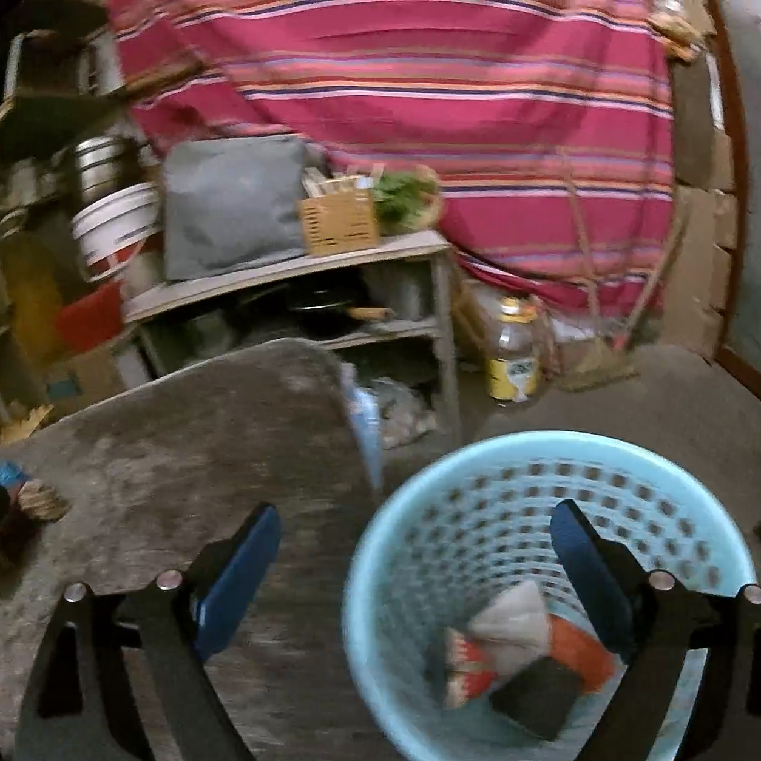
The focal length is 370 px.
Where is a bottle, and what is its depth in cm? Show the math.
Location: (511, 365)
Edges: (513, 297), (513, 402)
Size in the image = 402 - 297 = 105 px
True size ~ 30.4 cm
Depth = focal length * true size / size in the image = 370 * 30.4 / 105 = 107.1 cm
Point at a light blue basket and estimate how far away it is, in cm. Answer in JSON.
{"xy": [460, 532], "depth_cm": 28.7}
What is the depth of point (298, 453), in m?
0.297
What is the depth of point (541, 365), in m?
1.134
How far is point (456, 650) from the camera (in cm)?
27.2
